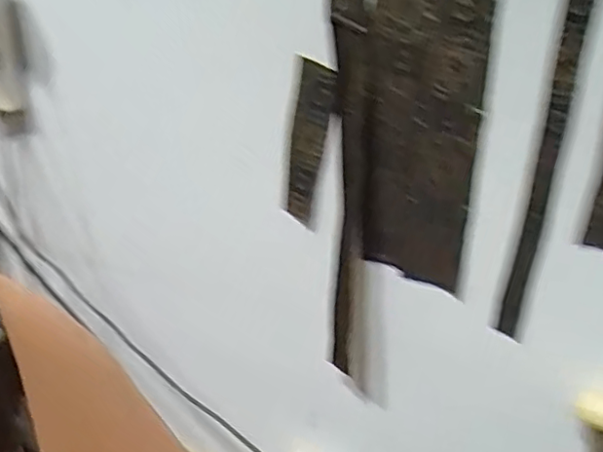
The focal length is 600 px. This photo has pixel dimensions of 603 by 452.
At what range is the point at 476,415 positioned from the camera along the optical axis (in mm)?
671

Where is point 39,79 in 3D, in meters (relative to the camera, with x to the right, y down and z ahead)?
(-0.341, -0.191, 0.781)

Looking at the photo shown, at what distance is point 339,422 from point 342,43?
18.18 inches

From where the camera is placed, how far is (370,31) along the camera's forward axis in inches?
21.83

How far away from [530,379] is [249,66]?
1.497 ft

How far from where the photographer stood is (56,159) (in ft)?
2.713

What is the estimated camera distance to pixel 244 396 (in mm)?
817

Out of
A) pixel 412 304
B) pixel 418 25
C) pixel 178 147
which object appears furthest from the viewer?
pixel 178 147

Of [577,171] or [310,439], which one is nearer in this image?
[577,171]

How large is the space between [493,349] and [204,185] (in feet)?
1.292

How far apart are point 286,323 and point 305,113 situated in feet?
0.885

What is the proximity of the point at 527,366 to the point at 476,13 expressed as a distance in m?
0.356

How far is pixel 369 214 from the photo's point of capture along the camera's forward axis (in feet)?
2.079

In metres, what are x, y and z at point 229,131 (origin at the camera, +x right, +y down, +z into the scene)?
(-0.087, -0.115, 0.723)

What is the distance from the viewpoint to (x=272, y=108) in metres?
0.658

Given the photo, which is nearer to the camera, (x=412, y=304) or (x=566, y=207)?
(x=566, y=207)

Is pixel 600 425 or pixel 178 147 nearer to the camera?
pixel 600 425

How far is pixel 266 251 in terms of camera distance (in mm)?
727

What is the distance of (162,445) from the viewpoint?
0.320m

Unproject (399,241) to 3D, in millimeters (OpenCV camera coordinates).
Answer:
(103, 16, 630)

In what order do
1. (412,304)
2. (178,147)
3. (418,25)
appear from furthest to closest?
(178,147), (412,304), (418,25)

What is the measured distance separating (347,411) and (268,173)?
31.3 centimetres

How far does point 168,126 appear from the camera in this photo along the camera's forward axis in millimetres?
782
